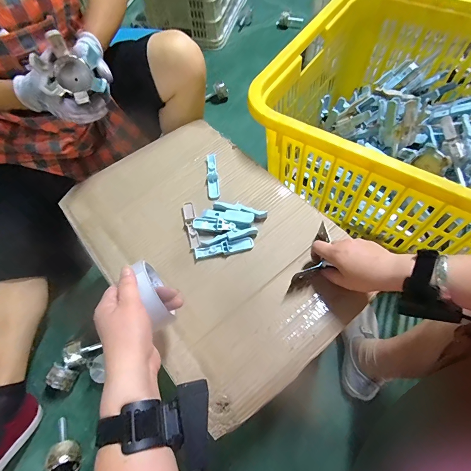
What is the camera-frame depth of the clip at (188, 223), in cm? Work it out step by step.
Edges: (187, 202), (195, 249)
Actual size parallel to the image plane ≈ 8.4 cm
Apparent size = sqrt((195 - 187)^2 + (249 - 202)^2) = 48 px
Focal length ≈ 300 px
Distance from the camera = focal length * actual size / apparent size = 300 * 8.4 / 48 = 52.5 cm
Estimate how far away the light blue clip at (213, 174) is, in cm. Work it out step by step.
Edges: (210, 154), (214, 200)
Actual size parallel to the image plane ≈ 9.1 cm
Apparent size = sqrt((214 - 210)^2 + (200 - 154)^2) = 46 px
Distance from the camera = focal length * actual size / apparent size = 300 * 9.1 / 46 = 59.3 cm
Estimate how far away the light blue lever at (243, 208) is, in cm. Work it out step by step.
Edges: (214, 202), (267, 217)
Actual size parallel to the image plane ≈ 9.9 cm
Apparent size = sqrt((267 - 214)^2 + (217 - 202)^2) = 55 px
Distance from the camera = focal length * actual size / apparent size = 300 * 9.9 / 55 = 54.0 cm
